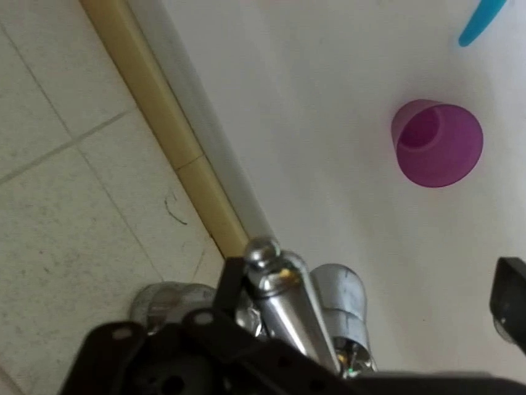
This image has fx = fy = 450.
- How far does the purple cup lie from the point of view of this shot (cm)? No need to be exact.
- approx. 40 cm
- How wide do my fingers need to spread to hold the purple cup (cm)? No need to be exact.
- approx. 8 cm
